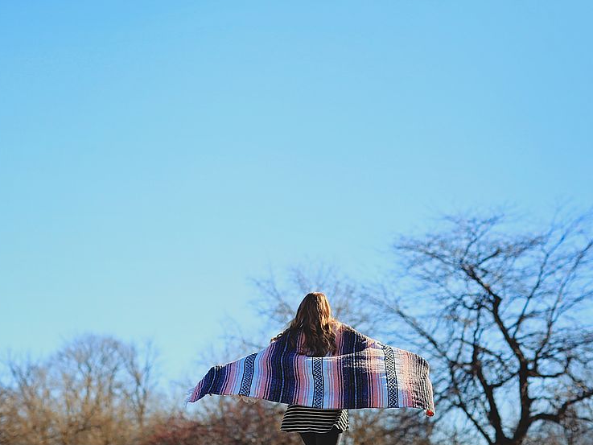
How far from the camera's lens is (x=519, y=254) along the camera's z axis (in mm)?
14773

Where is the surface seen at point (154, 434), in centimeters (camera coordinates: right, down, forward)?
(-421, 629, 2493)

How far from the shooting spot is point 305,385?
6.23 metres

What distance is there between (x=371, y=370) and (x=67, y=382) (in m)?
29.6

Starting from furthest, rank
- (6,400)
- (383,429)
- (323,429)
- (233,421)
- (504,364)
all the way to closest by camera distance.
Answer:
1. (6,400)
2. (233,421)
3. (383,429)
4. (504,364)
5. (323,429)

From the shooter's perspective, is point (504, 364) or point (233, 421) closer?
point (504, 364)

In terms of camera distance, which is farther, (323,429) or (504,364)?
(504,364)

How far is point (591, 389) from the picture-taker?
1323 centimetres

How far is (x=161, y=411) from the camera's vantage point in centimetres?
2907

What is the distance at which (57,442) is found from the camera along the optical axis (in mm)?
30034

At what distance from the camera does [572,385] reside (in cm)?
1339

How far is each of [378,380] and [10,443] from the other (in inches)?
1064

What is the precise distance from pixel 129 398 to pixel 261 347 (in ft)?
52.8

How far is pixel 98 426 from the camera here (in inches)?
1224

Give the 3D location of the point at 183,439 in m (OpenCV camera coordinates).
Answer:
(-2.99, 5.73, 22.12)

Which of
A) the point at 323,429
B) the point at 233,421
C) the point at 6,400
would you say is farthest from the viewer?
the point at 6,400

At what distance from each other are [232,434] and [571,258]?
30.7ft

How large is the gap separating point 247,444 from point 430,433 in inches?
231

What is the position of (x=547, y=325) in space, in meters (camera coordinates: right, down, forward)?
(4.17, 1.71, 13.94)

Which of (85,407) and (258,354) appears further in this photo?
(85,407)

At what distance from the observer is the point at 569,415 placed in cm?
1340

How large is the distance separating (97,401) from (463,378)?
22173 mm

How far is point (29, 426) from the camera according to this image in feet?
99.6
